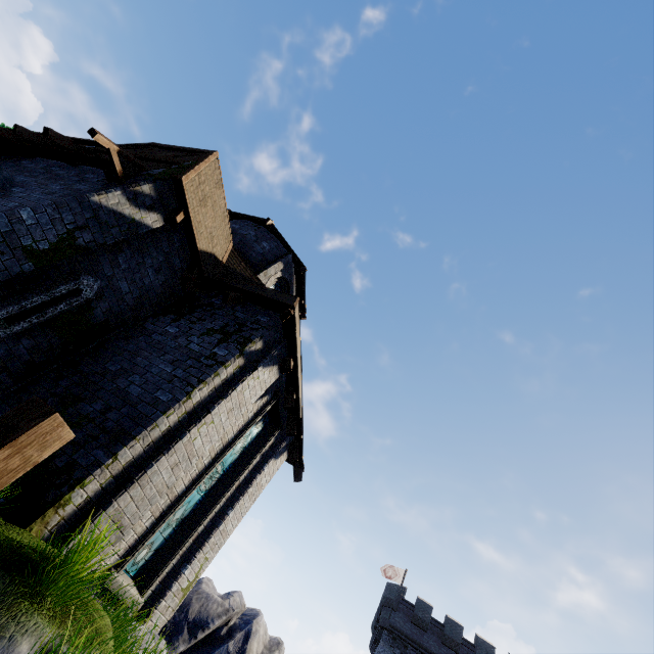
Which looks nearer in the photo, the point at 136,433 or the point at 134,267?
the point at 136,433

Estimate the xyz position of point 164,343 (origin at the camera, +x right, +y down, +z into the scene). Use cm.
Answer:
(-372, 38, 746)

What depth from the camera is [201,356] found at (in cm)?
714

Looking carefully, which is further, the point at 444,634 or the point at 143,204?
the point at 444,634

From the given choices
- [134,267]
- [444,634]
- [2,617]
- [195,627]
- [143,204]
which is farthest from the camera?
[444,634]

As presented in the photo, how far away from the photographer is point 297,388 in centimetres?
938

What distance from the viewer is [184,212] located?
25.7 ft

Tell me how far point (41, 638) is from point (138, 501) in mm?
2762

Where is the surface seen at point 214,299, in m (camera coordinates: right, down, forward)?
(-3.11, -0.74, 8.99)

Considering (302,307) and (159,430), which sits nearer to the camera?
(159,430)

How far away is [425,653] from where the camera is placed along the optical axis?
26359 millimetres

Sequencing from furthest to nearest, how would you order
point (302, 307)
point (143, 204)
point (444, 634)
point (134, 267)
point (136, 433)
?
point (444, 634) > point (302, 307) > point (134, 267) > point (143, 204) > point (136, 433)

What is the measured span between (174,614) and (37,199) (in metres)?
10.0

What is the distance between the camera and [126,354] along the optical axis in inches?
282

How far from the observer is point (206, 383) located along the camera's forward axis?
261 inches

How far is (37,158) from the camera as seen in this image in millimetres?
9172

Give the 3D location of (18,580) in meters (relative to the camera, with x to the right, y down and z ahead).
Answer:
(-3.00, 2.47, 3.18)

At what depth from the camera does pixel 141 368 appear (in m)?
6.81

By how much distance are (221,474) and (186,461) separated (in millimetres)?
2325

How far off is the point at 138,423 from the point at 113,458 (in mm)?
643

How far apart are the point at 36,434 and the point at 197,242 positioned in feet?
21.7

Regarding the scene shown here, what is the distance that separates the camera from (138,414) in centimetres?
587

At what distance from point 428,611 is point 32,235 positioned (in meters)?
36.9
